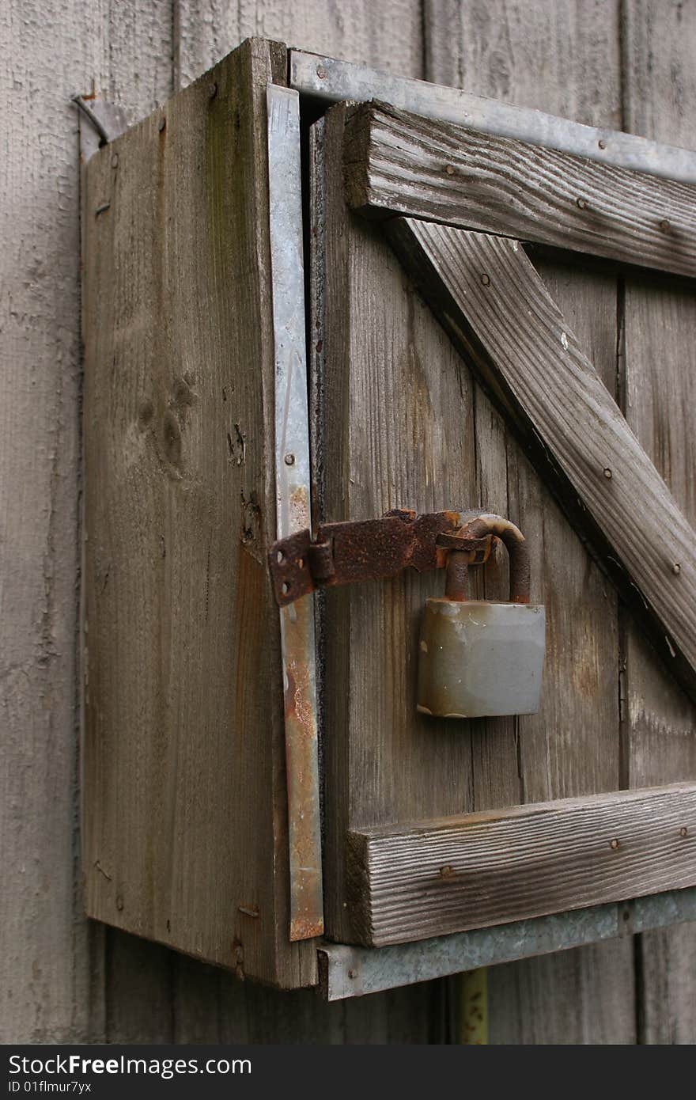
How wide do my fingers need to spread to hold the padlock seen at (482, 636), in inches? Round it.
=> Something like 2 inches.
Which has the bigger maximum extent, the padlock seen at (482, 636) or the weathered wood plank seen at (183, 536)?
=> The weathered wood plank, at its longest.
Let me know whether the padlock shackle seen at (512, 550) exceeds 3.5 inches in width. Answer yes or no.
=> No.
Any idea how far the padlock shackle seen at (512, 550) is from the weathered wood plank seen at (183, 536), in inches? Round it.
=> roughly 5 inches
